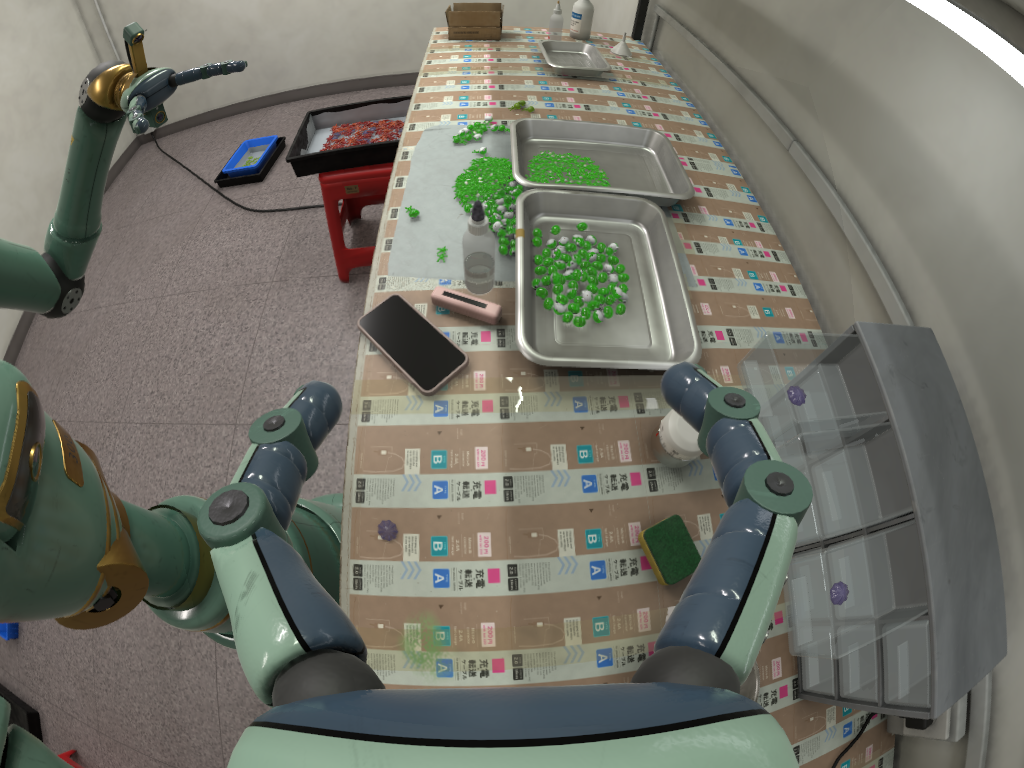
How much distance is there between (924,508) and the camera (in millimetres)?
257

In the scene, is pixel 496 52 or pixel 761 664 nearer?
pixel 761 664

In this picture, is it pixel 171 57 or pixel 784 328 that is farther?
pixel 171 57

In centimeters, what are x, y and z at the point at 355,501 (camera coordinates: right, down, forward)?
(-18.0, 13.5, 47.2)

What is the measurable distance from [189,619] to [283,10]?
9.637ft

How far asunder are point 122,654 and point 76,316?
1655 mm

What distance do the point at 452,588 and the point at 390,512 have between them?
0.362 ft

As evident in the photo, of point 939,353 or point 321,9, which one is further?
point 321,9

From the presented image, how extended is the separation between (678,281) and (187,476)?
149.7cm

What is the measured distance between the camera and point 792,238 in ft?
2.280

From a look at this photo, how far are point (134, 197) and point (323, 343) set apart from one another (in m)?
2.035

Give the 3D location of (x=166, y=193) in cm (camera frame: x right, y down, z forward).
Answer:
(-200.8, -110.7, 182.5)

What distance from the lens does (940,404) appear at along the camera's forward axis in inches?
12.05

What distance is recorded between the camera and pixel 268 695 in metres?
0.036

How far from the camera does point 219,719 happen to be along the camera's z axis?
0.817m

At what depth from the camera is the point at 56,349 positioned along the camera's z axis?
1339 mm

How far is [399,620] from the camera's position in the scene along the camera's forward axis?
16.32 inches

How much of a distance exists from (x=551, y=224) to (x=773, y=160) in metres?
0.513

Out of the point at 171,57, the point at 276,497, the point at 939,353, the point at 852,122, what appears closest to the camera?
the point at 276,497

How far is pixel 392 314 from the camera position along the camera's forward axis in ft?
1.897

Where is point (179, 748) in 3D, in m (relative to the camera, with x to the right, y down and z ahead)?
(-1.034, 1.133, 0.735)

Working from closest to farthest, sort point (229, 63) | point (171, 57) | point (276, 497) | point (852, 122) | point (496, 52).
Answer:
point (276, 497), point (229, 63), point (852, 122), point (496, 52), point (171, 57)

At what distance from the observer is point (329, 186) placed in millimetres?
1162
